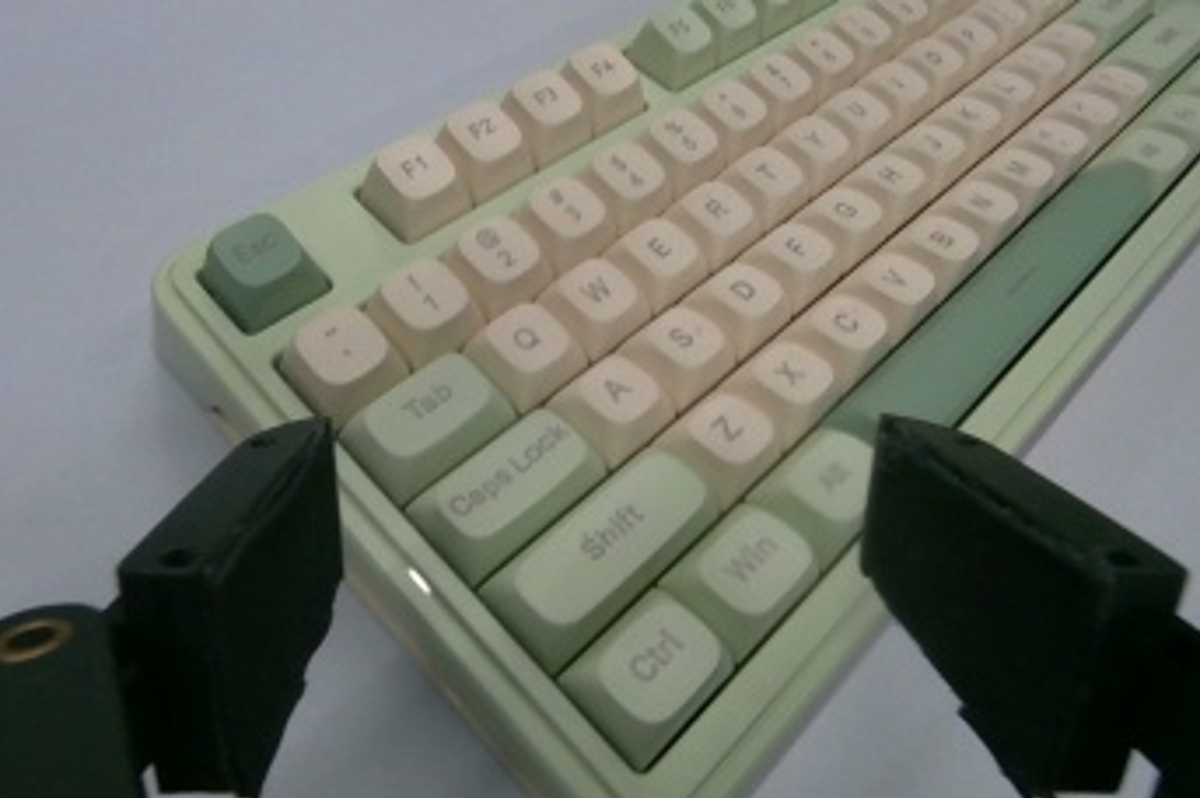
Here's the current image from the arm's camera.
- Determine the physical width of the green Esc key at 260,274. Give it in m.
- 0.019 metres
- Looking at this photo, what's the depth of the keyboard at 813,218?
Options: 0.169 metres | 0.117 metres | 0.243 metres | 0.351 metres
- 0.169 metres
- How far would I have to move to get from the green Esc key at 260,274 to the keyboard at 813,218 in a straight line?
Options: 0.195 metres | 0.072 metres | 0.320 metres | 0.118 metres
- 0.118 metres
